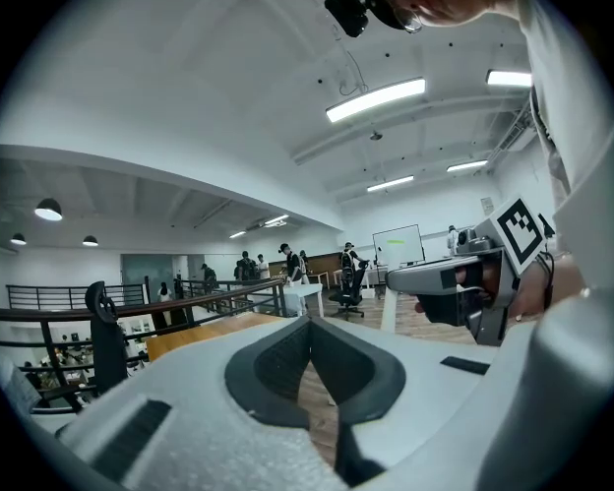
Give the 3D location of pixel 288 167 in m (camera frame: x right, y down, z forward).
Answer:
(-0.390, -1.656, 2.930)

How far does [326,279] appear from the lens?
235.25 inches

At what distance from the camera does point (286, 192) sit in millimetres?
2734

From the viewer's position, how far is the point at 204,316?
11.399 ft

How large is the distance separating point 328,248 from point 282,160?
154.66 inches

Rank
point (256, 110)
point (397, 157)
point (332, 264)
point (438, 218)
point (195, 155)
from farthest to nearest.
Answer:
1. point (332, 264)
2. point (438, 218)
3. point (397, 157)
4. point (256, 110)
5. point (195, 155)

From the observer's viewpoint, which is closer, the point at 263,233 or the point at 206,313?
the point at 206,313

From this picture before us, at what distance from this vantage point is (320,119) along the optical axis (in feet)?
7.38

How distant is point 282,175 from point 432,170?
4.78 meters

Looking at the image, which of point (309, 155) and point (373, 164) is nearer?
point (309, 155)

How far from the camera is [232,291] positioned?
5.146 feet

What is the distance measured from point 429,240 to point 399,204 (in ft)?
5.28

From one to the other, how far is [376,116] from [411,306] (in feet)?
12.79

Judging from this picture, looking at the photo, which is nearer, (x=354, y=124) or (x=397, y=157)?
(x=354, y=124)

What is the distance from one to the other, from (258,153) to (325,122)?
4.631 feet

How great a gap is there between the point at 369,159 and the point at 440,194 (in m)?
2.95

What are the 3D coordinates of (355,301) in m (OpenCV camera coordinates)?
(0.941, 1.092, 2.700)

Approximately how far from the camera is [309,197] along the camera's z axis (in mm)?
3518

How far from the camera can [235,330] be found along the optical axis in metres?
1.04

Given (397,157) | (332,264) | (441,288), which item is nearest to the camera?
(441,288)

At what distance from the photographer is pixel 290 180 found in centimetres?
291.8

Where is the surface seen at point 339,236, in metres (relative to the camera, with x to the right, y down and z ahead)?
(1.286, -0.346, 5.694)

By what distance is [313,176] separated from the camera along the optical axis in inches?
155.80
